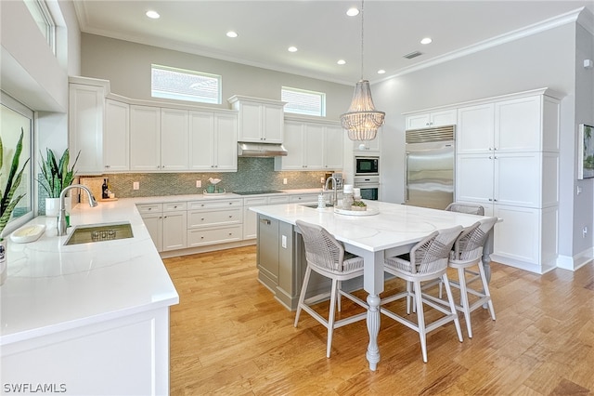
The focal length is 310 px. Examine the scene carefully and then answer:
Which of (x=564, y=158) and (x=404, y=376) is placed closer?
(x=404, y=376)

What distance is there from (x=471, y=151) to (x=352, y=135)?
2263 mm

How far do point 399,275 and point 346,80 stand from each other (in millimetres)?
5373

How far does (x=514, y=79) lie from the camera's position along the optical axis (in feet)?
14.9

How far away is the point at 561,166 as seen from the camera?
163 inches

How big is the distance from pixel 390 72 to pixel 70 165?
5600mm

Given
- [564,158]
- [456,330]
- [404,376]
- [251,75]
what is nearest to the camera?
[404,376]

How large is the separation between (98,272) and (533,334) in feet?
10.3

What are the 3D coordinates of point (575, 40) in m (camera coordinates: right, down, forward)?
(3.56, -2.01, 3.97)

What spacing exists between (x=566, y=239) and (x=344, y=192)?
3321 mm

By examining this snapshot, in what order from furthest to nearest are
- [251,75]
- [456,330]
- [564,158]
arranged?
[251,75] > [564,158] > [456,330]

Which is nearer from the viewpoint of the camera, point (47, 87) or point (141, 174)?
point (47, 87)

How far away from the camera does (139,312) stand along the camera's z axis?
1.15 meters

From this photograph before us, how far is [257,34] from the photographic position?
4477mm

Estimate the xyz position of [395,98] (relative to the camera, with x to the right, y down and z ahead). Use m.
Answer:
(2.00, -2.02, 6.29)

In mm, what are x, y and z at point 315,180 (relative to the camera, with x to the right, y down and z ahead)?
(384, -364, 6605)

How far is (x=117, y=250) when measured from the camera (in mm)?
1804

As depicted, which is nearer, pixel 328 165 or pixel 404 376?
pixel 404 376

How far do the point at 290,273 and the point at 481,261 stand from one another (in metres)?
1.80

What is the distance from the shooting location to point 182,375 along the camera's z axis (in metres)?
2.06

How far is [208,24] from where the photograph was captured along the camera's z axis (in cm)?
416

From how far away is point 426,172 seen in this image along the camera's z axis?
5227 mm

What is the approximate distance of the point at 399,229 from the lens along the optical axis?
249cm
